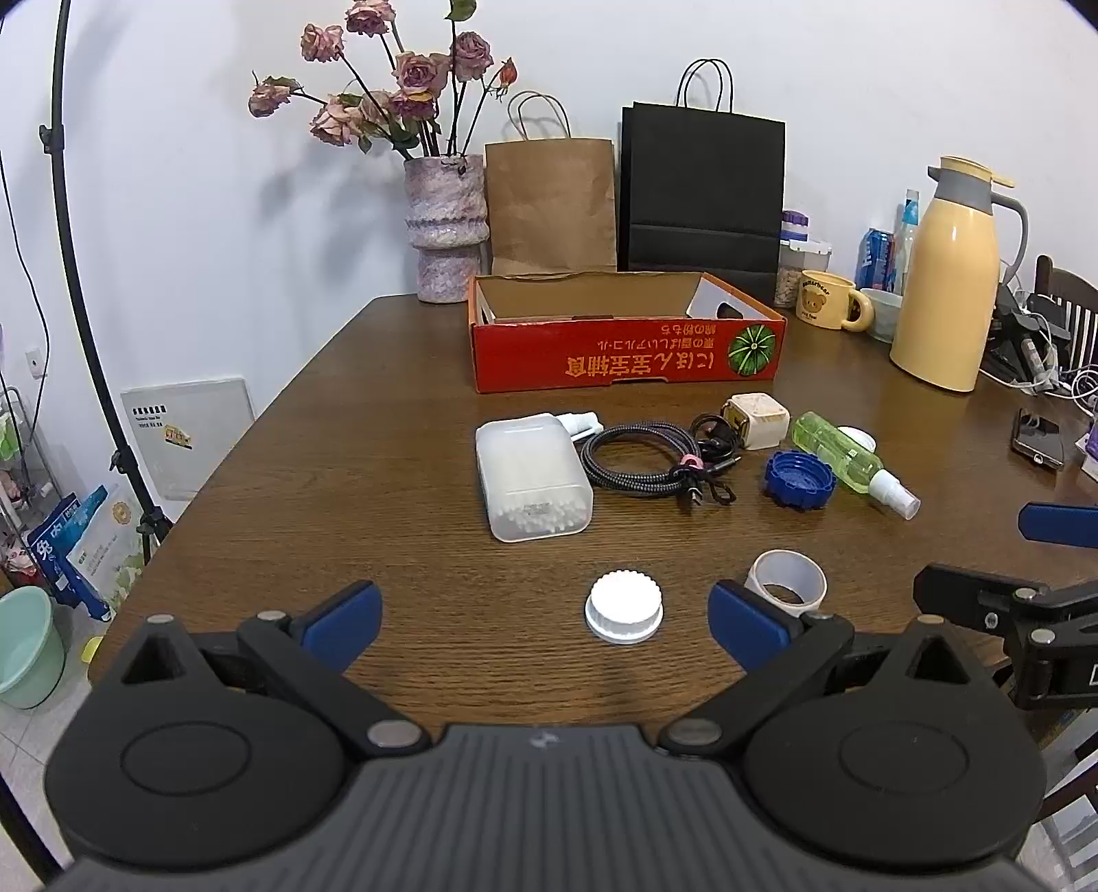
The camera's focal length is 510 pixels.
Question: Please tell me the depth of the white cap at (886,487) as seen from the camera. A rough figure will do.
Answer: 32 cm.

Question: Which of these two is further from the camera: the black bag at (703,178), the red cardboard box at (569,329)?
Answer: The black bag.

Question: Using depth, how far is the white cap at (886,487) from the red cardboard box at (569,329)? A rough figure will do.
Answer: 31 cm.

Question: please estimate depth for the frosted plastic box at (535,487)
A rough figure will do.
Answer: 31 cm.

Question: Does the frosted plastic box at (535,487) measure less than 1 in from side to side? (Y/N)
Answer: N.

